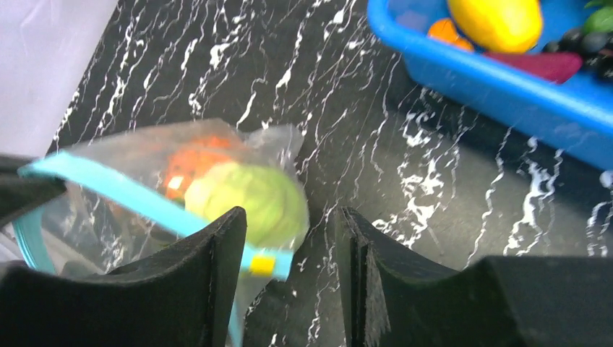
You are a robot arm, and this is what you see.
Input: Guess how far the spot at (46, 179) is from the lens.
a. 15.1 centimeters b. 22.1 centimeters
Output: a
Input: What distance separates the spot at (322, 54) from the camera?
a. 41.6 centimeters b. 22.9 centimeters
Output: a
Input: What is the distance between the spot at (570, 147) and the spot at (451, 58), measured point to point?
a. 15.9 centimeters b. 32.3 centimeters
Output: a
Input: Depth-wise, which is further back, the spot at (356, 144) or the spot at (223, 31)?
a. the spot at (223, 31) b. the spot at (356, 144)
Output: a
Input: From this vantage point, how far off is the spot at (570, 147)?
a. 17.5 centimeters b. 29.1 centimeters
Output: b
